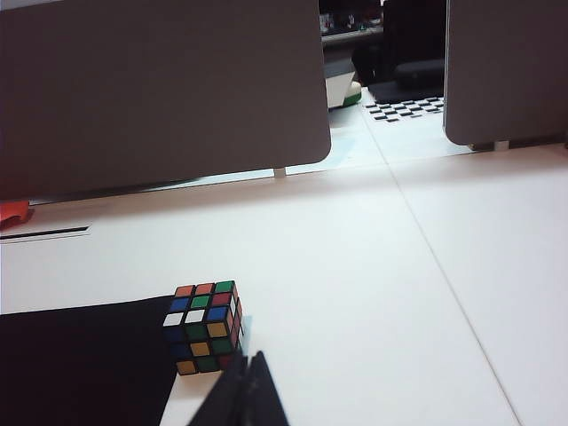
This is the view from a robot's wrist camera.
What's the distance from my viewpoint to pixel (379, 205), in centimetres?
It's roughly 61.1 cm from the lens.
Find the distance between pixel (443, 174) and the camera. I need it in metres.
Around 0.678 m.
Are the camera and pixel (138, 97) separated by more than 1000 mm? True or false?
false
